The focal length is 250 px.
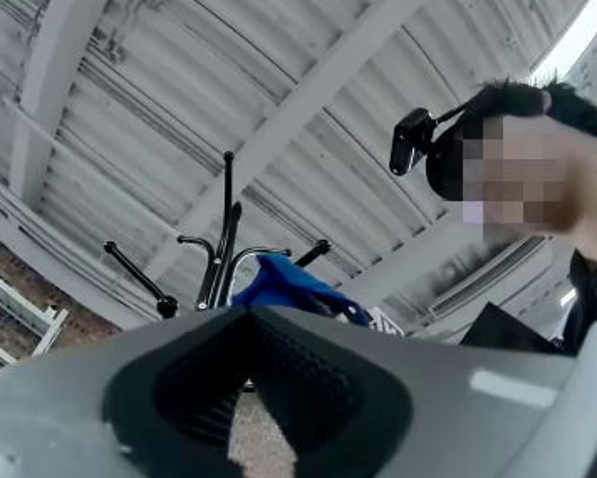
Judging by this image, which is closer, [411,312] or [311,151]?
[311,151]

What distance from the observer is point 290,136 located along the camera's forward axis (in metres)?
1.45

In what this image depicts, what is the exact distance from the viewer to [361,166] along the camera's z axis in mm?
1891

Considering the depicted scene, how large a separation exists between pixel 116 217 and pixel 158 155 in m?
0.95

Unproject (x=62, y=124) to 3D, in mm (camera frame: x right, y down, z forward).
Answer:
(-2050, -912, 1457)

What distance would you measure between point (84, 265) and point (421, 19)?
3.55 m

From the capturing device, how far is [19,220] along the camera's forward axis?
166.0 cm

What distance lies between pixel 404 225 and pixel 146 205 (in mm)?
2379

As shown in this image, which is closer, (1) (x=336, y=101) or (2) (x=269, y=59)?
(2) (x=269, y=59)

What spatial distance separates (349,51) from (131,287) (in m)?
2.73

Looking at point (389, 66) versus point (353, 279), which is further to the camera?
point (353, 279)

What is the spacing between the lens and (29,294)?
1.71 meters

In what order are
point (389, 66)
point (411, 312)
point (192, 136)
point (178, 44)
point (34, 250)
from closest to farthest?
point (178, 44) < point (389, 66) < point (192, 136) < point (34, 250) < point (411, 312)

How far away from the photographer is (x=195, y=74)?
1354 millimetres

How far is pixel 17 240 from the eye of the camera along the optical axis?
69.04 inches

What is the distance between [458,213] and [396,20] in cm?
169.2

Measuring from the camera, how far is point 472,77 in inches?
57.42

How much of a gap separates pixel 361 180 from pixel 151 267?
2.06 metres

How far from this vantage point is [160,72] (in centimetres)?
131.5

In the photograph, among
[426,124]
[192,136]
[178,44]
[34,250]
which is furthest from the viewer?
[34,250]

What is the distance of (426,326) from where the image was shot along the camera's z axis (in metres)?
2.94

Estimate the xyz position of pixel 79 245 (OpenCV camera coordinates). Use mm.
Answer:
(-2610, 219, 2409)

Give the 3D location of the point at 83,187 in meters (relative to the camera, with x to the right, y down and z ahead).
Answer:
(-2.096, -0.417, 1.888)
